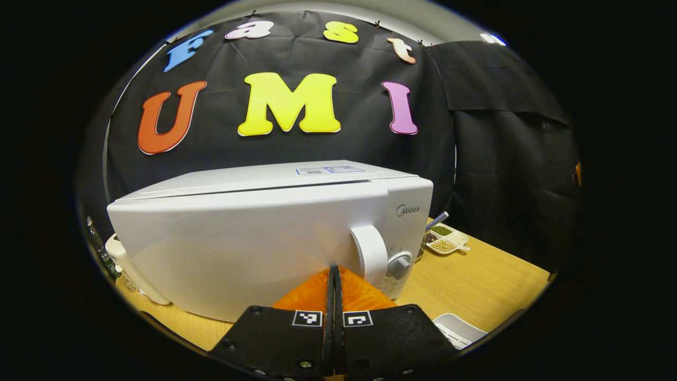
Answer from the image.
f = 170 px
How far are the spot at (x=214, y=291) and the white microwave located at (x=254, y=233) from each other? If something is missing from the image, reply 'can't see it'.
10.6 centimetres
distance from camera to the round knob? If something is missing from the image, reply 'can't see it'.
17.6 centimetres
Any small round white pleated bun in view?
no
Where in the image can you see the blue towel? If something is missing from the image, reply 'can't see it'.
can't see it
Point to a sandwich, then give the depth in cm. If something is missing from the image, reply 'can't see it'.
can't see it
